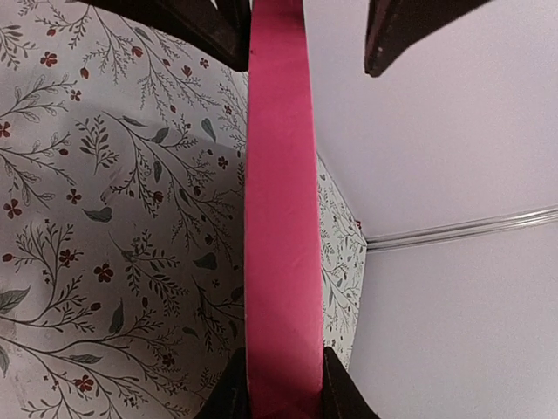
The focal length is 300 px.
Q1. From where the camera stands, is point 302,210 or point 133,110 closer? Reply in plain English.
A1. Comparing point 302,210 with point 133,110, the nearer to the camera is point 302,210.

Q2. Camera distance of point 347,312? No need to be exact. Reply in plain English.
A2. Seen from the camera, point 347,312 lies at a depth of 0.60 m.

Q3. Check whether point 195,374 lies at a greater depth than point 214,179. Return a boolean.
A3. false

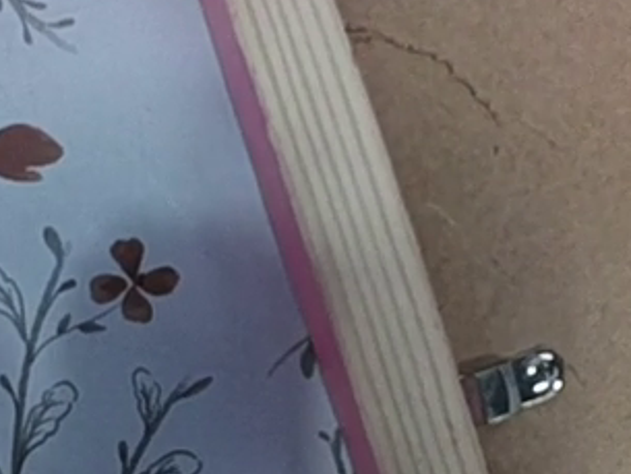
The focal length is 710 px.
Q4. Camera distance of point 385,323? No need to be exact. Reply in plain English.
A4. Seen from the camera, point 385,323 lies at a depth of 0.09 m.

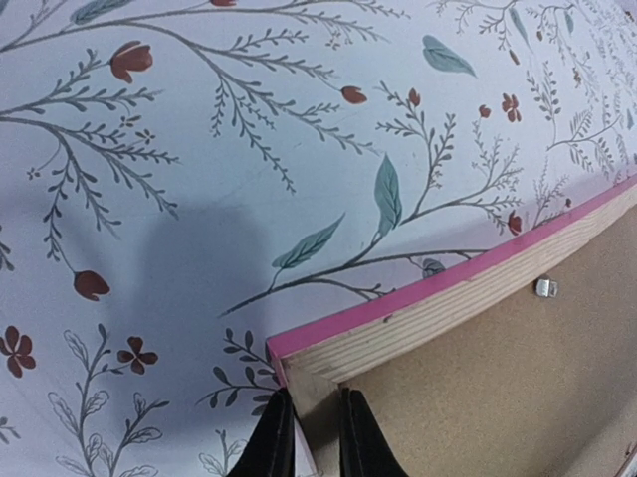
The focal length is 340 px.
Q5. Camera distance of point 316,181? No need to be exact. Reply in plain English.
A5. Seen from the camera, point 316,181 lies at a depth of 0.11 m.

